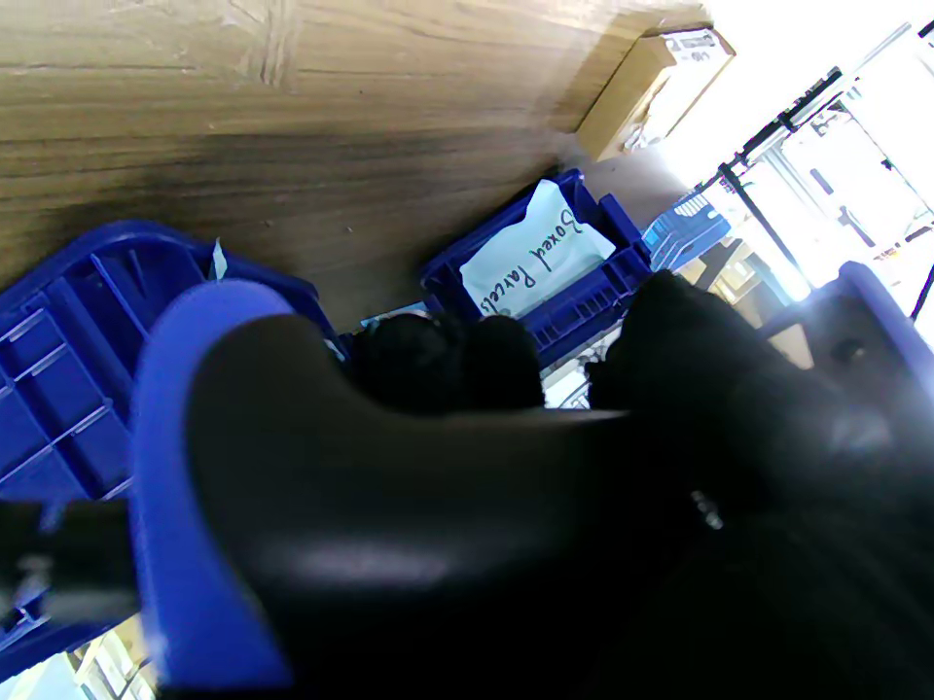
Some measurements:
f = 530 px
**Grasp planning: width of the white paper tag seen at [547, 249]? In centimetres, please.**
About 8.1cm, judging by the image.

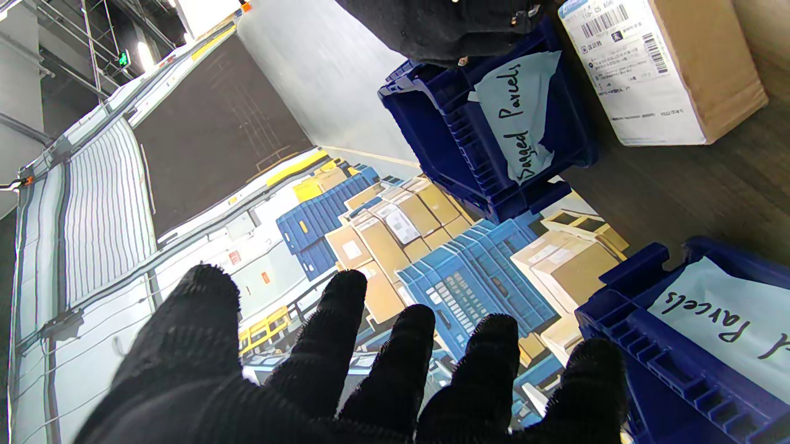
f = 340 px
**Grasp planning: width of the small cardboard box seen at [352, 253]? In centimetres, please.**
About 5.3cm, judging by the image.

